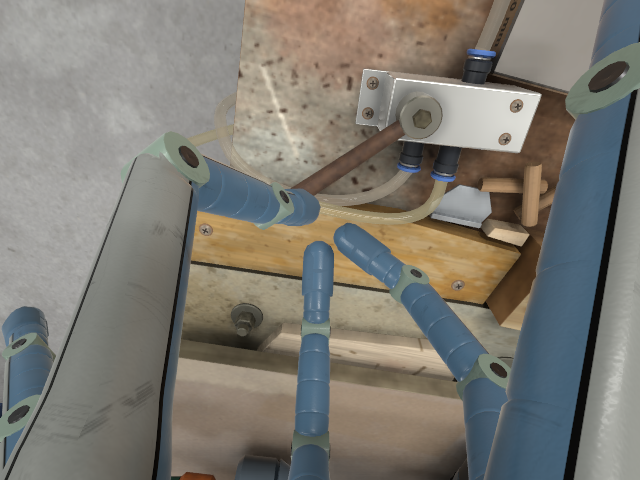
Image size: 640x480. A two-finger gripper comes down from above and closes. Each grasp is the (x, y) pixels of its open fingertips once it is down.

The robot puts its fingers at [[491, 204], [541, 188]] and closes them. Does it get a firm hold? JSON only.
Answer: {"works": true}

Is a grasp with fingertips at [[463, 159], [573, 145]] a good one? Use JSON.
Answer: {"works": false, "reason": "blocked"}

